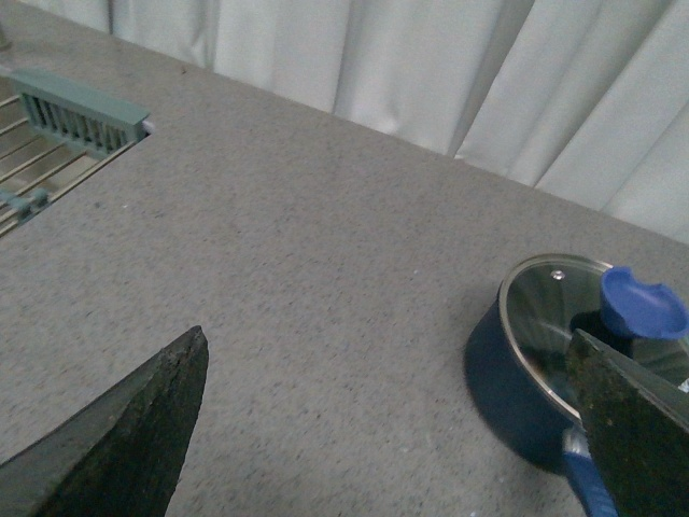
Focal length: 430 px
Would the pot located at (516, 378) remain out ahead of the end effector after it moves 7.6 centimetres forward? Reply YES or NO.
YES
The pot located at (516, 378), left or right of the fingertips, and how much, in cm? Tell me briefly.
About 11.2 centimetres to the right.
